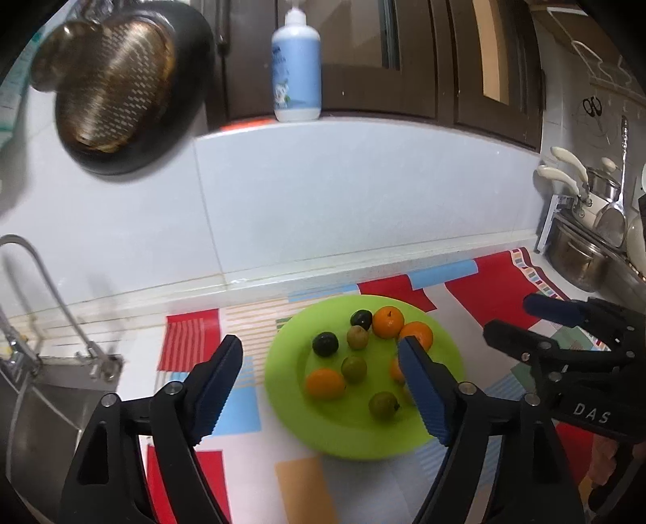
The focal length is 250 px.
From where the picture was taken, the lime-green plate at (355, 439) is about 0.18 m away.
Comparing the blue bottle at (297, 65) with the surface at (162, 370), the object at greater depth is the surface at (162, 370).
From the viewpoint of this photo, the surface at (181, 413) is 0.06 m away.
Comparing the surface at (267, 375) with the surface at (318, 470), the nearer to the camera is the surface at (318, 470).
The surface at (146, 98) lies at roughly 0.15 m from the camera.
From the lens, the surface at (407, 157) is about 0.29 m away.
